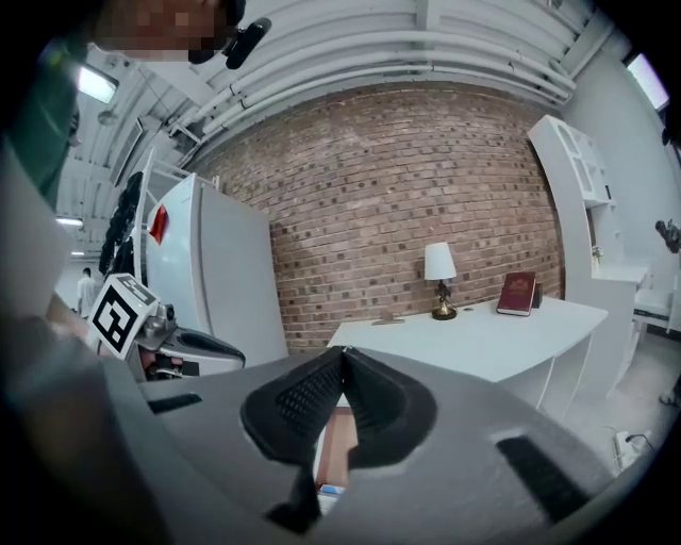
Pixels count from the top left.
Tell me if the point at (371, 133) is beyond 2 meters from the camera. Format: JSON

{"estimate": false}

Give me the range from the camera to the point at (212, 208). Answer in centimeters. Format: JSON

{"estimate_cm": 53.1}

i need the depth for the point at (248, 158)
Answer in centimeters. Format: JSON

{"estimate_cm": 108.9}

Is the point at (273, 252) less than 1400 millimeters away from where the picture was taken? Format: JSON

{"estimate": true}

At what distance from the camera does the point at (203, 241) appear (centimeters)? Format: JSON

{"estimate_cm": 48.8}

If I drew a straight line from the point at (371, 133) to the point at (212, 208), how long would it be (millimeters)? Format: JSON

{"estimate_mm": 1053}

